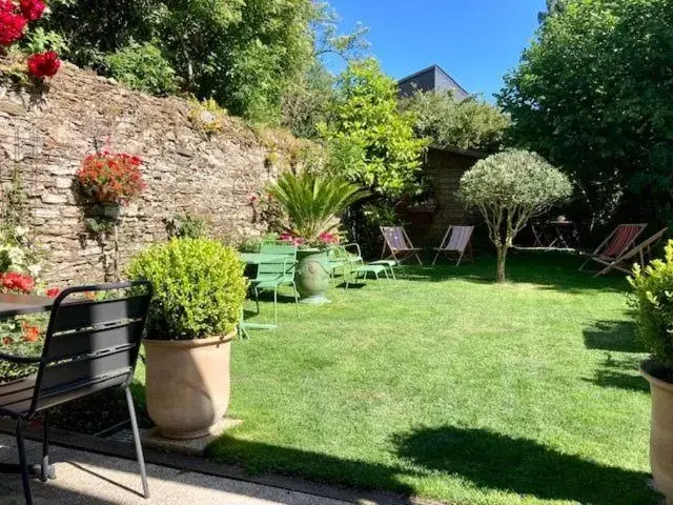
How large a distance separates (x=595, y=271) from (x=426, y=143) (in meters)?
4.52

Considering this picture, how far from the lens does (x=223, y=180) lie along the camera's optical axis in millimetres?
8438

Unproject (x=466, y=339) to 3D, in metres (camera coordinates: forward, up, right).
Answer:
(5.14, -0.81, 1.22)

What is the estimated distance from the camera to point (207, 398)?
273cm

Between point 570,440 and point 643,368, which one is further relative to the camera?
point 570,440

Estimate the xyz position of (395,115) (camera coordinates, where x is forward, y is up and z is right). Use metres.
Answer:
(12.67, 3.17, 1.37)

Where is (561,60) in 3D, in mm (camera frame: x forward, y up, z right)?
(10805, 3779, 4421)

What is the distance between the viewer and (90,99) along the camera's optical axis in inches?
236

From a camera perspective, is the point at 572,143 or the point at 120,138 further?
the point at 572,143

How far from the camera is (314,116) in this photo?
16.1m

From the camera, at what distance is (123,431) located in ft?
9.77

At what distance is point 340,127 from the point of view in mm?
12484

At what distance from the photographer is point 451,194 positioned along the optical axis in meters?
13.0

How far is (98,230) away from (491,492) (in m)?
5.07

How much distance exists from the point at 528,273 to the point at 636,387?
6.74 metres

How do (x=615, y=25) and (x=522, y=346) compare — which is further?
(x=615, y=25)

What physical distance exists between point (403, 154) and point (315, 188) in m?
4.33

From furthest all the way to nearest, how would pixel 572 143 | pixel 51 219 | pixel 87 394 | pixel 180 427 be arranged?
pixel 572 143, pixel 51 219, pixel 180 427, pixel 87 394

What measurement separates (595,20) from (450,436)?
1147cm

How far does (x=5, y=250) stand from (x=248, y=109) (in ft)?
24.8

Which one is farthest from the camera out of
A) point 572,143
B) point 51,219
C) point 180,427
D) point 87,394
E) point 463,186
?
point 572,143

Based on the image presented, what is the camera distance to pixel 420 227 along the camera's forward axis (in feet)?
44.0

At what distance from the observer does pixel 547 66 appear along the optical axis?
11016 mm
